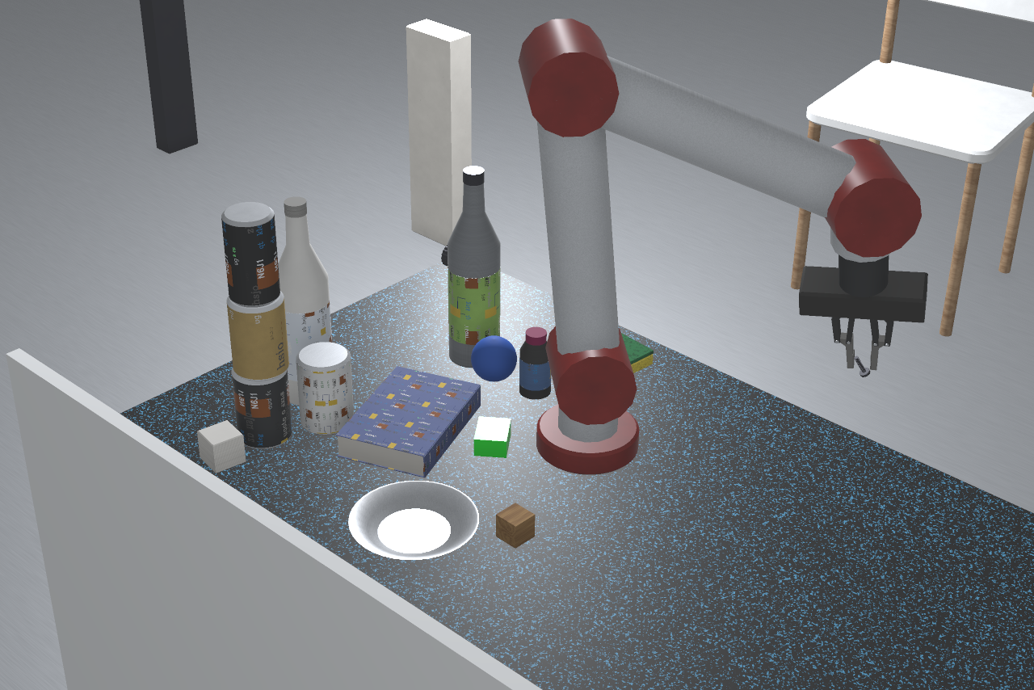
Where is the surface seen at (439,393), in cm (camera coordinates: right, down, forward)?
(-10.7, 6.8, 218.4)

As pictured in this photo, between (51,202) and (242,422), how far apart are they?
2.285m

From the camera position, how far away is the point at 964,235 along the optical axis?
3.472 meters

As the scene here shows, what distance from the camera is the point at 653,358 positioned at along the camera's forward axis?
7.673 feet

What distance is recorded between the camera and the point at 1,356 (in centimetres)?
349.0

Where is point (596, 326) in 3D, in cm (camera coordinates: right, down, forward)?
(10.1, -2.3, 199.5)

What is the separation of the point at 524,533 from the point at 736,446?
0.362m

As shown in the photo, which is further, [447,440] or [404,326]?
[404,326]

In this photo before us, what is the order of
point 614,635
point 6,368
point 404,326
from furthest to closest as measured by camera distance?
point 6,368, point 404,326, point 614,635

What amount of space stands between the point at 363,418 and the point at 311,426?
76 millimetres

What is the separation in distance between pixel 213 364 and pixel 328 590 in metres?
1.859

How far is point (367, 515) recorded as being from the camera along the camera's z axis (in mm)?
1979

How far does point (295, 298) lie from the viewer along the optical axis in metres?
2.130

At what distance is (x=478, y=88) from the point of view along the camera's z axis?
16.048 ft

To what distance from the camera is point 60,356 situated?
349.2 cm

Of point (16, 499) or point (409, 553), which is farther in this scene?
point (16, 499)

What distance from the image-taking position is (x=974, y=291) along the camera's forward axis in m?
3.793
